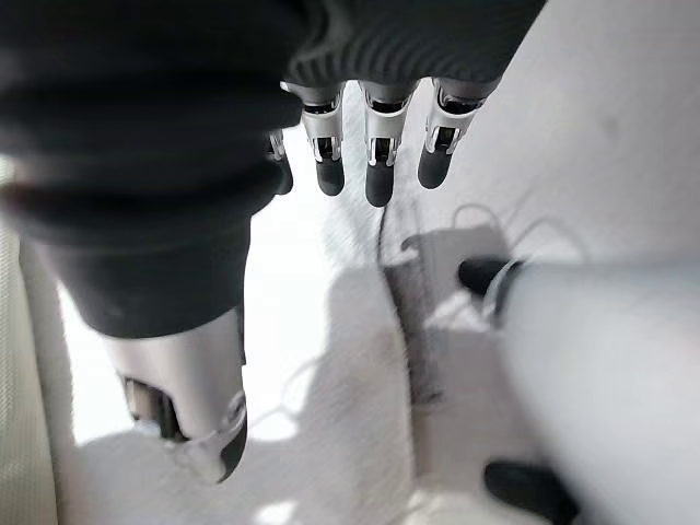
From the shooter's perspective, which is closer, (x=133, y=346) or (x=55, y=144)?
(x=55, y=144)

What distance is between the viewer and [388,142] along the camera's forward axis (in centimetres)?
17.5

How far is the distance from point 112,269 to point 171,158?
0.030 metres

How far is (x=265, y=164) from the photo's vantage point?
3.46 inches

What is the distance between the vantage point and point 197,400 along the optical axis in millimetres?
157

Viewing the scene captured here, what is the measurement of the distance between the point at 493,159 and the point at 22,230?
0.615 meters

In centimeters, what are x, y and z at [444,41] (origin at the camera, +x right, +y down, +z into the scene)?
(2.7, -5.8, 8.4)

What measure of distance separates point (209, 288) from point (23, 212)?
42 mm

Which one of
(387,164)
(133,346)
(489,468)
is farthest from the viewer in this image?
(489,468)

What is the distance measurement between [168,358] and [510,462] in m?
0.600

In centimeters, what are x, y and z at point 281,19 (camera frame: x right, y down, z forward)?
(-1.3, -6.4, 8.5)

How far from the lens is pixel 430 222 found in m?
0.577

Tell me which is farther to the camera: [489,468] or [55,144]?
[489,468]

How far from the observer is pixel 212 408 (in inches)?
6.45

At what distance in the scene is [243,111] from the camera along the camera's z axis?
7.5 centimetres

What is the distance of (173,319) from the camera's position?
0.313 ft

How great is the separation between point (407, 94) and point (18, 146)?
13.7cm

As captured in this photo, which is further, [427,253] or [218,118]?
[427,253]

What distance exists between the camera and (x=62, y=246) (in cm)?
7.3

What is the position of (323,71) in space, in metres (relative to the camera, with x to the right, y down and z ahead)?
(-0.003, -0.055, 0.092)

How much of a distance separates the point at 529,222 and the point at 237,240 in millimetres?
582

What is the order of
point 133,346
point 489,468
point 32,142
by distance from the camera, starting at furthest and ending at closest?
point 489,468 → point 133,346 → point 32,142

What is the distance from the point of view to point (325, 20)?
0.075 meters
